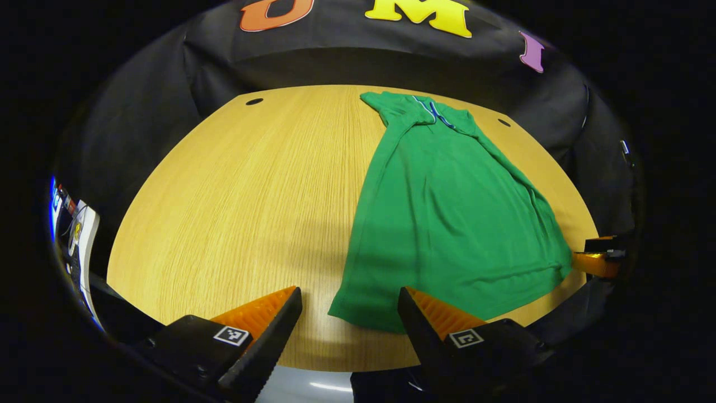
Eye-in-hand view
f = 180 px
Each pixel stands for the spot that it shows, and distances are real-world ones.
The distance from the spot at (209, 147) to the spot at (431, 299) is 46.2 centimetres.
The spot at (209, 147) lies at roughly 27.0 centimetres from the camera.
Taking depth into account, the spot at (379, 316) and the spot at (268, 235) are 15.1 centimetres apart.
